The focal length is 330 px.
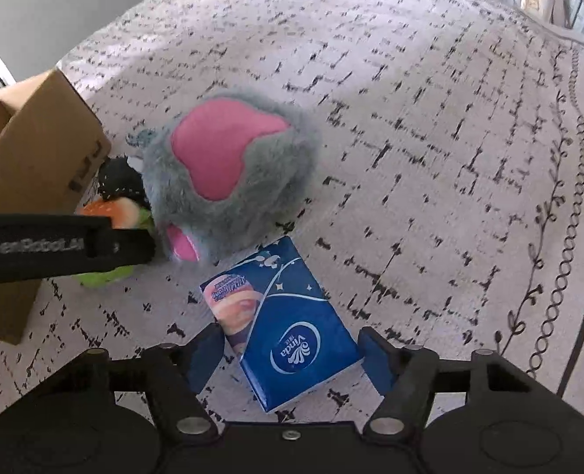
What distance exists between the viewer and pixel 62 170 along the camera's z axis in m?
0.209

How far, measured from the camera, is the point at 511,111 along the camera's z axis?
22.5 cm

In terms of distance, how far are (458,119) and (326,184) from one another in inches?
4.88

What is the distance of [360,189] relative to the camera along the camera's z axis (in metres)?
0.199

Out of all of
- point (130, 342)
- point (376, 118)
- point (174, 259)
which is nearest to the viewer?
point (130, 342)

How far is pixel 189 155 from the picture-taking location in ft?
0.450

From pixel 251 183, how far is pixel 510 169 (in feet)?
0.616

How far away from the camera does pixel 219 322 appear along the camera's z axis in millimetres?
131

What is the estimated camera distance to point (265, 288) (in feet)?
0.443

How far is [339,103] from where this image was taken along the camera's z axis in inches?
9.24

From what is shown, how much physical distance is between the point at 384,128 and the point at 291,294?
0.147 meters

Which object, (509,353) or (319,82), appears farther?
(319,82)

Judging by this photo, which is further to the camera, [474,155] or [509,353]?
[474,155]

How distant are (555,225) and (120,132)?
1.197 ft

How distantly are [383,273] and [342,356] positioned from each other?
67mm

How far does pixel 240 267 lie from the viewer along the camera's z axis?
14.3cm

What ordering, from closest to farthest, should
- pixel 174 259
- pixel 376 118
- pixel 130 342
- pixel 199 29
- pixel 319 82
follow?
pixel 130 342, pixel 174 259, pixel 376 118, pixel 319 82, pixel 199 29

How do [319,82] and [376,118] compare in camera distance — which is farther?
[319,82]

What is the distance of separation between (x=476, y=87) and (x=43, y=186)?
36.5 centimetres

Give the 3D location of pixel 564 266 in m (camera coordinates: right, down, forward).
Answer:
(0.183, 0.017, 0.165)

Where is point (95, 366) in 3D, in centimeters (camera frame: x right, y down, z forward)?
(-5.2, 3.4, 7.1)

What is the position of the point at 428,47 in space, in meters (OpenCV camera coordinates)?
(0.136, -0.190, 0.269)

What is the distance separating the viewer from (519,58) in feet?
0.879
